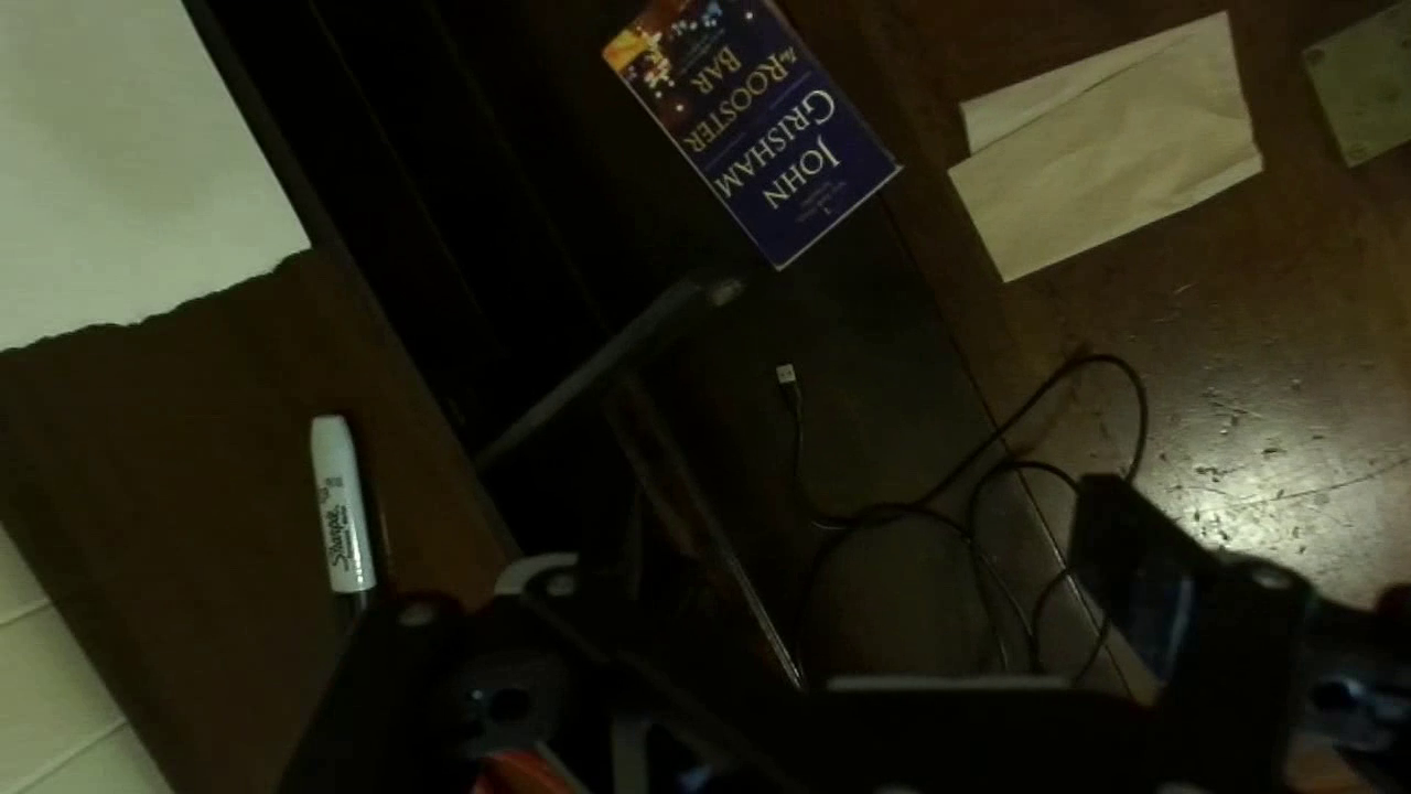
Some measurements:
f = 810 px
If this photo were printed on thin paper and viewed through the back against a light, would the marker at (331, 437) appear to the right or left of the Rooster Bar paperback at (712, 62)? right
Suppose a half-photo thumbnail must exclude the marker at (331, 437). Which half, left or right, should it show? right
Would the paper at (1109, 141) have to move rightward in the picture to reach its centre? no
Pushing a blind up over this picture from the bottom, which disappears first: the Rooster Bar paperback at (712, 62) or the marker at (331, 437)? the marker
